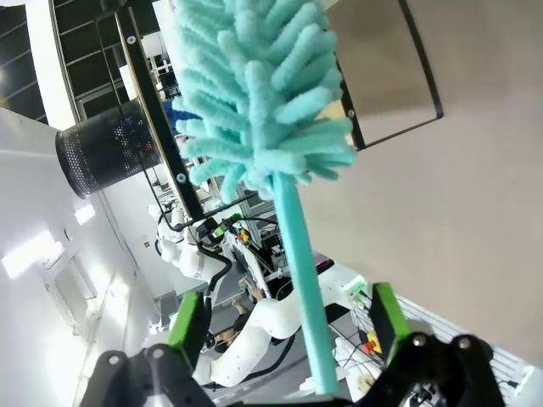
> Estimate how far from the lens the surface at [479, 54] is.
about 25.7 centimetres
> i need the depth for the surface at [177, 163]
about 24.8 centimetres
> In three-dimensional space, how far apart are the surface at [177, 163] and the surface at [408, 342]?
about 21.8 centimetres
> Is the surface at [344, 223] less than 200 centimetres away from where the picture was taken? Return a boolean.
true
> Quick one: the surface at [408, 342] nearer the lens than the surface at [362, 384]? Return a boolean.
true
